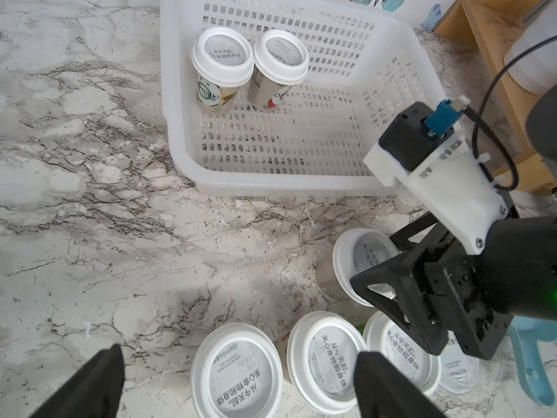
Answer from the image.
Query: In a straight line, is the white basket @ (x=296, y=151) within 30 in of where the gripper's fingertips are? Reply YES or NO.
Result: YES
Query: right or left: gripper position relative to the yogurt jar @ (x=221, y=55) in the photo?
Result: Right
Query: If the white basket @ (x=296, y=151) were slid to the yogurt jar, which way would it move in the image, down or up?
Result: Up
